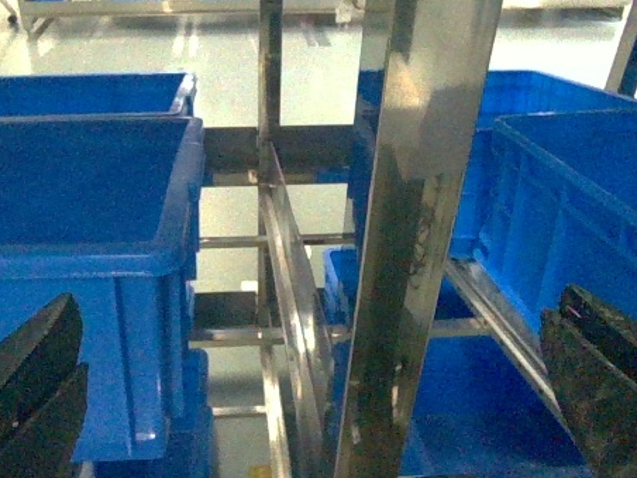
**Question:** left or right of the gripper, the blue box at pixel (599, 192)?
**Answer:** The blue box at pixel (599, 192)? right.

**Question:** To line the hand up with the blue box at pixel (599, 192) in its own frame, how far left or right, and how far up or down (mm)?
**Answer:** Shift 241 mm right and 162 mm down.

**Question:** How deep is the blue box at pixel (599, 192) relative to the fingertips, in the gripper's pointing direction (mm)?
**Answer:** Still 286 mm.

